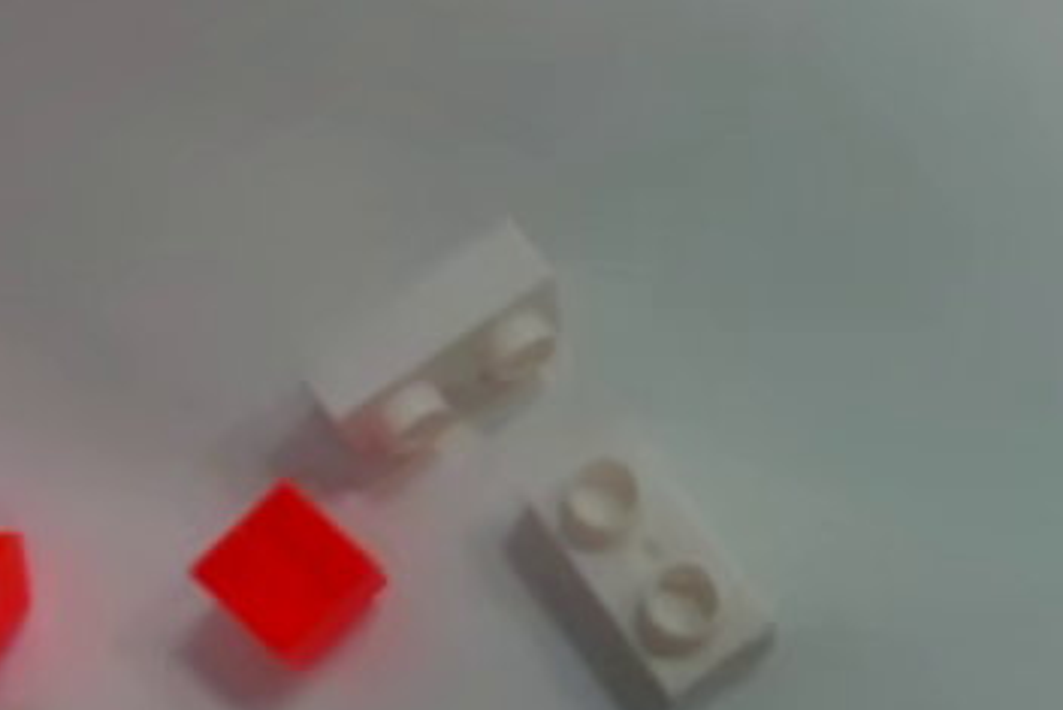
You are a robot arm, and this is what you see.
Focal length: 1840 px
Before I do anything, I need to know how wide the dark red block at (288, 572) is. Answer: around 1.7 cm
